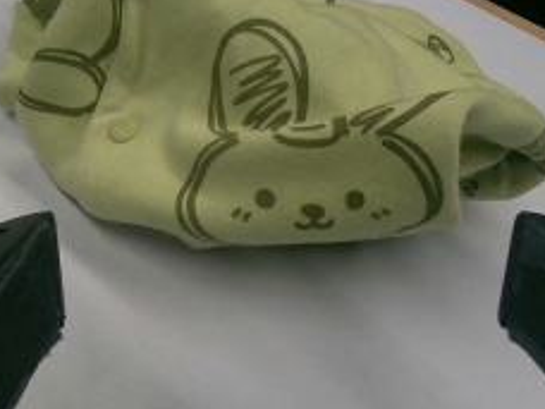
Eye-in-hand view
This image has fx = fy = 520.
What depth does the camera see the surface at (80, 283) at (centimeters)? approx. 15.1 cm
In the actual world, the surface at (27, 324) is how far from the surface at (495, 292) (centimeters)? approx. 16.7 cm
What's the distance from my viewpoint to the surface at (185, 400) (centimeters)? approx. 13.5 cm
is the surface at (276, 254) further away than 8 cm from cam yes
